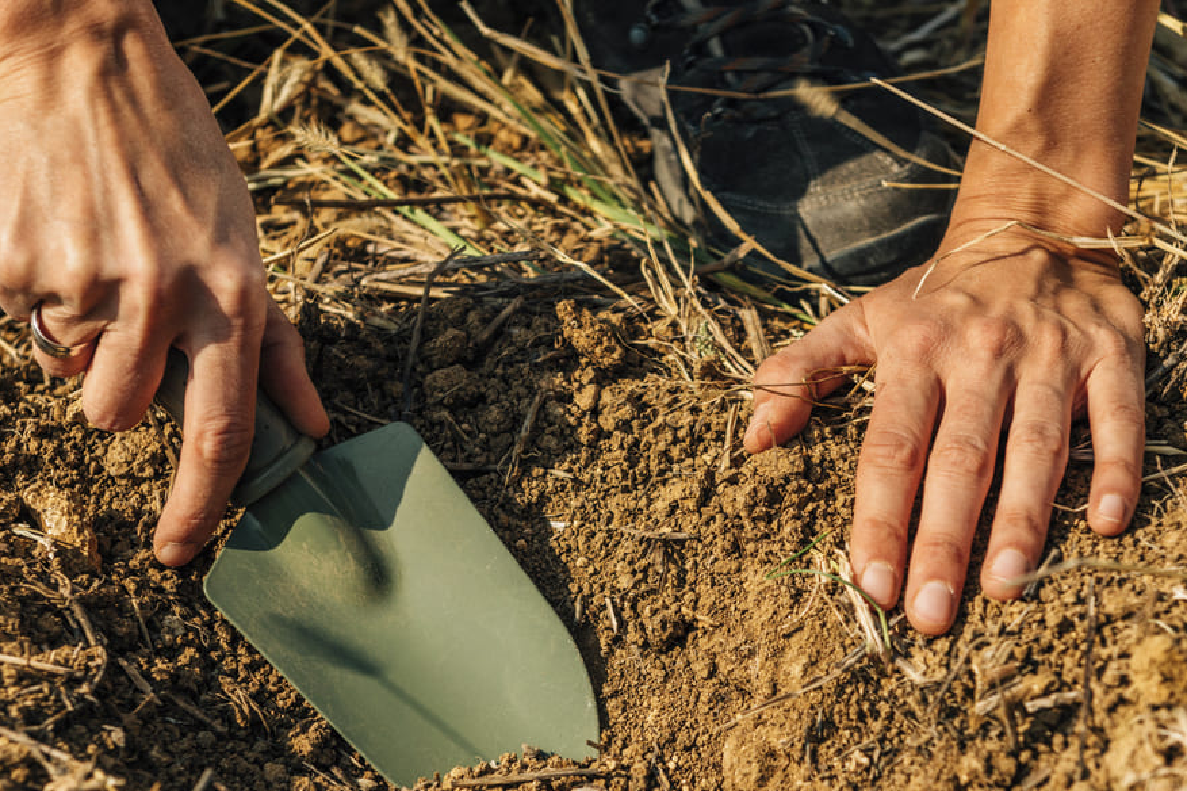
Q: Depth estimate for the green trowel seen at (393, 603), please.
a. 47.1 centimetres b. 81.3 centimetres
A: a.
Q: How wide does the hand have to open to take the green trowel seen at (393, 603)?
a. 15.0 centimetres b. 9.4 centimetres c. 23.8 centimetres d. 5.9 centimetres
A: b.
